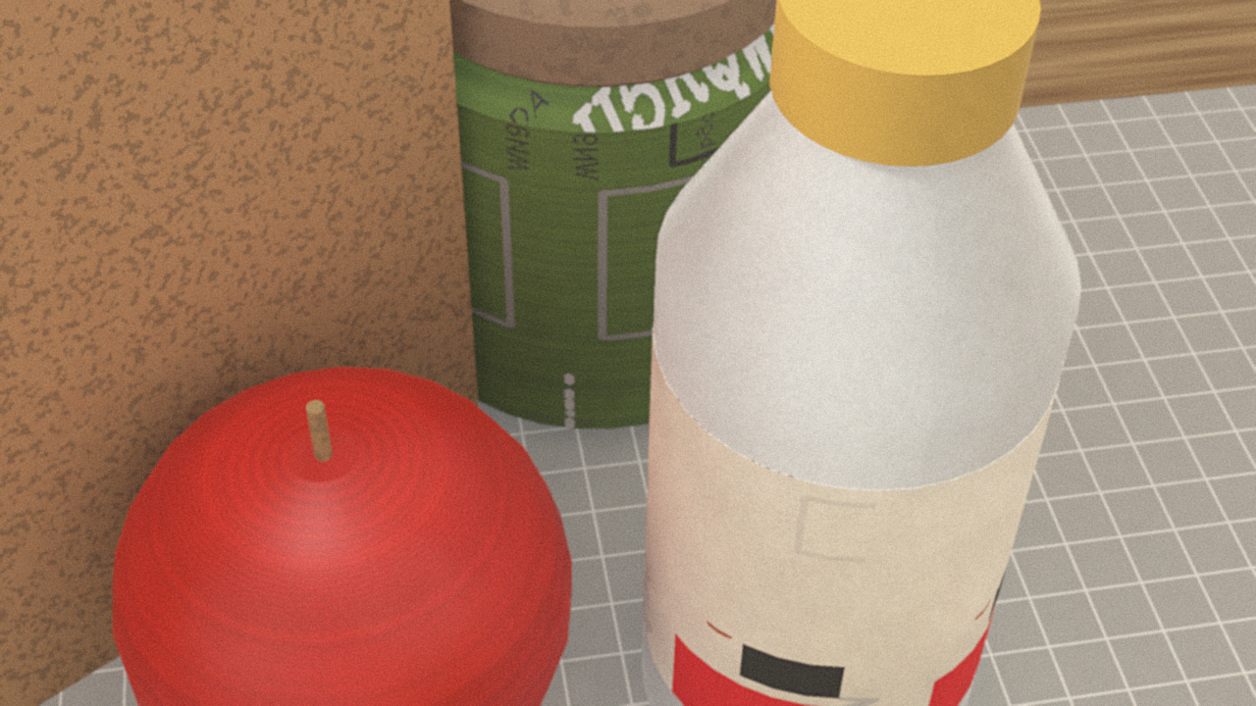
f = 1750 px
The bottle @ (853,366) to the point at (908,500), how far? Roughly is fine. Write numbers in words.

One inch.

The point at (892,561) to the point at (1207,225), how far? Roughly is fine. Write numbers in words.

Seven inches.

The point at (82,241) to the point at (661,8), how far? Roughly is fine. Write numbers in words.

Four inches.

